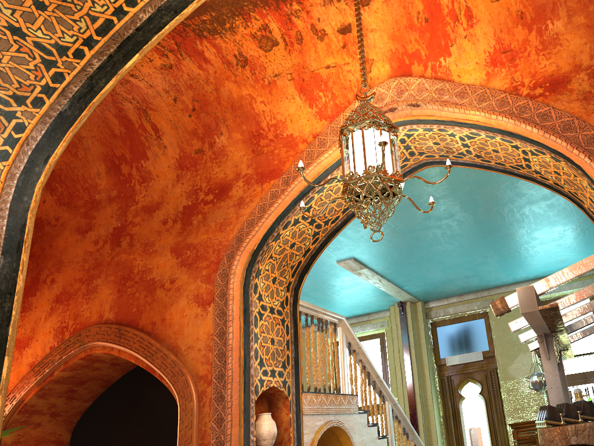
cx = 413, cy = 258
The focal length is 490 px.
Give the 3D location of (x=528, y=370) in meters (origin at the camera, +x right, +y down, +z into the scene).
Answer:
(2.63, 2.57, 11.38)

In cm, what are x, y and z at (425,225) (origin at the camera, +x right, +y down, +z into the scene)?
(14, -52, 790)

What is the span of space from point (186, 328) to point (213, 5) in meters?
3.12

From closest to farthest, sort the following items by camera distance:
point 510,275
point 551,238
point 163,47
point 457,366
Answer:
point 163,47
point 551,238
point 510,275
point 457,366

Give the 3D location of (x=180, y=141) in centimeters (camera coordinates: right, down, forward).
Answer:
(-269, -132, 559)

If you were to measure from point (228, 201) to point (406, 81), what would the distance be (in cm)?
232

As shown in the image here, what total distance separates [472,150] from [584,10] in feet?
5.46

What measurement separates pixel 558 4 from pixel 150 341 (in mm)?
5159

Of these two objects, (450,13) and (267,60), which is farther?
(267,60)

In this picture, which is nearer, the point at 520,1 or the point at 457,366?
the point at 520,1

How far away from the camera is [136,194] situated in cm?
587

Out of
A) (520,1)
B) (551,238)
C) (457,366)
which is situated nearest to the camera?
(520,1)

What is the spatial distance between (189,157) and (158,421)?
3.14 m

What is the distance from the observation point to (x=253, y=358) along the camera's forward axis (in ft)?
16.5

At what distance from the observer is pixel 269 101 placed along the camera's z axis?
5.24m

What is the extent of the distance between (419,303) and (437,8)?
8470mm

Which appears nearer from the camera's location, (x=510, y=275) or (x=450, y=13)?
(x=450, y=13)

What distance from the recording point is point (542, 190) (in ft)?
23.7

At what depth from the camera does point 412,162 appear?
19.2 ft

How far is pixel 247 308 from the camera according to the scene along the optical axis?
5116 millimetres

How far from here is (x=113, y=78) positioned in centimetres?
327

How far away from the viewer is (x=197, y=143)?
556cm

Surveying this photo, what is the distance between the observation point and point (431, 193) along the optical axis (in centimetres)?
684
